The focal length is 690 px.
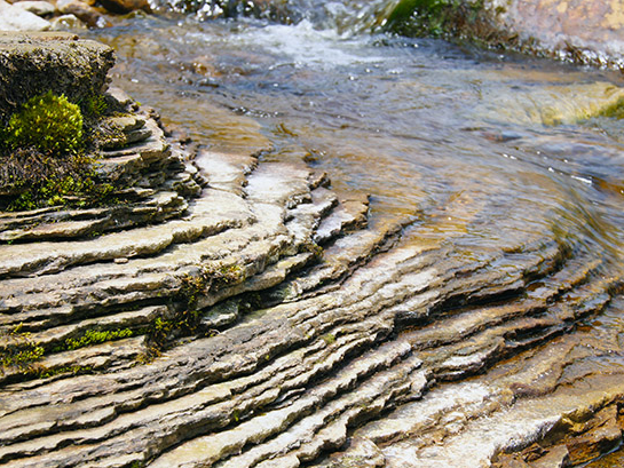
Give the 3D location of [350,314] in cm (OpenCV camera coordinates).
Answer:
(33, 68, 583)

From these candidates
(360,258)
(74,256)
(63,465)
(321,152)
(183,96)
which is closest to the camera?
(63,465)

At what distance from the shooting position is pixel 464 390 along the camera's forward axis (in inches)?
223

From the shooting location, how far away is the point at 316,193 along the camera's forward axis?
7741 millimetres

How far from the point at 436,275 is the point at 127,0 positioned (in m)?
13.8

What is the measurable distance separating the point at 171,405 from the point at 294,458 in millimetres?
881

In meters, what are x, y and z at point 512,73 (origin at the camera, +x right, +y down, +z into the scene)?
(4.41, -3.53, 15.16)

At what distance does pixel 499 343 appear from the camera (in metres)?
6.18

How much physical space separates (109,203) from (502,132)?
8068 mm

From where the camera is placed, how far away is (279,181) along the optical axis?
767cm

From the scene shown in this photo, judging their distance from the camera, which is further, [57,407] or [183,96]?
[183,96]

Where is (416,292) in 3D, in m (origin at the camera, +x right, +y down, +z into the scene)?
(0.97, 0.54, 6.42)

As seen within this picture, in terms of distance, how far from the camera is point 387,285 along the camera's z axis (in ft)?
20.9

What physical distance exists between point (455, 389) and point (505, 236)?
2.60m

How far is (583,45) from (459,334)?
504 inches

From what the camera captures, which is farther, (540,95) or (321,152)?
(540,95)

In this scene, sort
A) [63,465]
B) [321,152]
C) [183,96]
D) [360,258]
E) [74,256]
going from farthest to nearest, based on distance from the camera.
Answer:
1. [183,96]
2. [321,152]
3. [360,258]
4. [74,256]
5. [63,465]

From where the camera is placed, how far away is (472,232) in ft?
25.3

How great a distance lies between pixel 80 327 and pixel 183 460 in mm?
1158

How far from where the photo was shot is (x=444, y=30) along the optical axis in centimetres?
1799

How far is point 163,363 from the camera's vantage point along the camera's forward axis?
4.79 metres

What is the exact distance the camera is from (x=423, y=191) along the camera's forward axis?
8.65m

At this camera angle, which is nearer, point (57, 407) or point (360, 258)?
point (57, 407)
